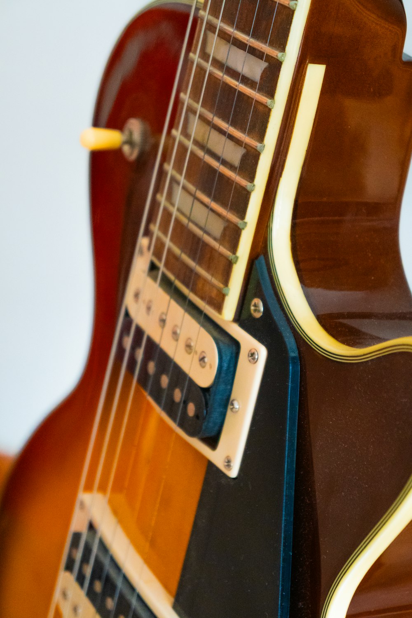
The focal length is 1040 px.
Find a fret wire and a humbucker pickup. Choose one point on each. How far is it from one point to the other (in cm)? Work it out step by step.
Fret wire: pixel (232, 82), depth ≈ 45.6 cm
Humbucker pickup: pixel (191, 364), depth ≈ 47.9 cm
Difference across the image ≈ 12.7 cm
Depth difference = 47.9 − 45.6 = 2.3 cm
Straight-line distance = √(difference across the image² + depth difference²) = √(12.7² + 2.3²) = 12.9 cm
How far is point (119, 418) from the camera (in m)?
0.566
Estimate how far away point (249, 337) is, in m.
0.452
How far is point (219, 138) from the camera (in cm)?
46.7
